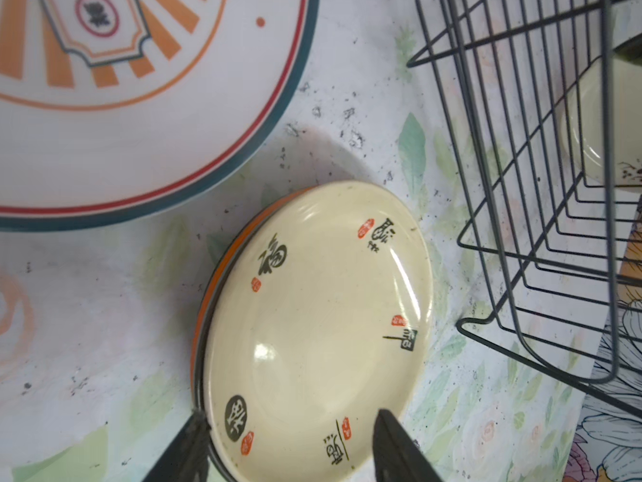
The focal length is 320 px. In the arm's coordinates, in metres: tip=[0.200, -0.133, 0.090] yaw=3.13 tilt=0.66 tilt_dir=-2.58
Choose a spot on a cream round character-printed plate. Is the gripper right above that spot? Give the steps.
Cream round character-printed plate: at (312, 339)
Where the gripper would land: (225, 366)
Gap right in the picture: about 0.055 m
Gap up in the picture: about -0.006 m, after correcting for the viewing angle (in raw pixels, the point is above the landing spot)
Picture right, in the arm's axes = (cos(yaw), sin(yaw)) = (cos(3.13), sin(3.13)) = (-1.000, 0.012)
Picture up, in the arm's axes = (-sin(yaw), cos(yaw)) = (-0.012, -1.000)
Move = gap right * picture right + gap up * picture up = 0.055 * (-1.000, 0.012) + (-0.006) * (-0.012, -1.000) = (-0.055, 0.007) m
Target = tip + move = (0.200, -0.133) + (-0.055, 0.007) = (0.145, -0.126) m
Length of the move = sqrt((-0.055)^2 + 0.007^2) = 0.055 m
Lined up (within 0.02 m)? 0.055 >= 0.02, so no
